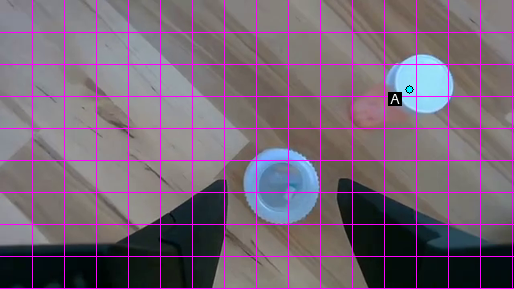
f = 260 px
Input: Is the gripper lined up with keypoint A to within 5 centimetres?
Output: Nope
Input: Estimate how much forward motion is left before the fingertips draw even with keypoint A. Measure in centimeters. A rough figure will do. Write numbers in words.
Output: Two centimetres
